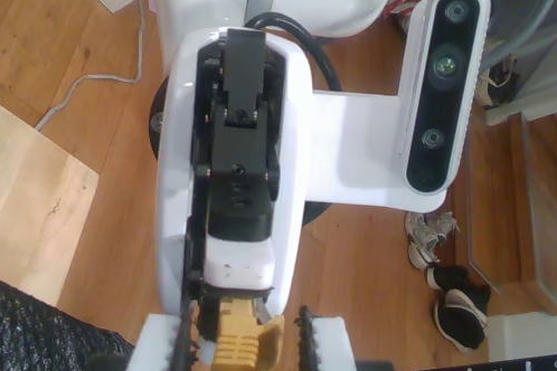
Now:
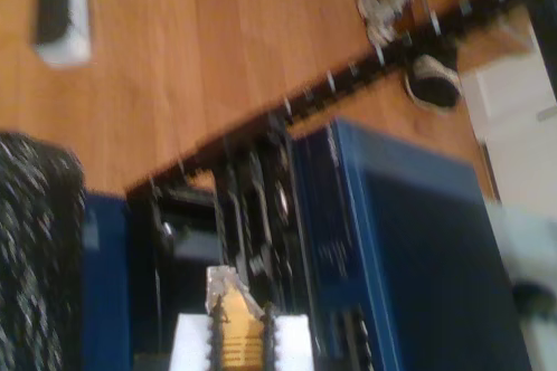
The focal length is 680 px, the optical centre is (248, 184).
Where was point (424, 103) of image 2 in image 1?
[448, 337]
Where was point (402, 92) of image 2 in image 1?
[428, 316]
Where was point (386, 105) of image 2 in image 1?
[411, 325]
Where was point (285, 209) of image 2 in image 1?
out of view
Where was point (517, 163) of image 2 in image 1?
out of view
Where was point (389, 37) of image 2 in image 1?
[428, 259]
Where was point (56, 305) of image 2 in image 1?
out of view
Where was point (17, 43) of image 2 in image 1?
hidden
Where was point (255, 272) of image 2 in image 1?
out of view
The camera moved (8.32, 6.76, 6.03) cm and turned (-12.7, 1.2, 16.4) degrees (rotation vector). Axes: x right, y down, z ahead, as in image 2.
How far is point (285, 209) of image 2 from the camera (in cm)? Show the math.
Same point in image 1: out of view, so can't triangulate
Depth by eye ≈ 50.6 cm
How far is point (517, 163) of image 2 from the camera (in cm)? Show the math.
Same point in image 1: out of view, so can't triangulate
Depth by eye ≈ 288.7 cm
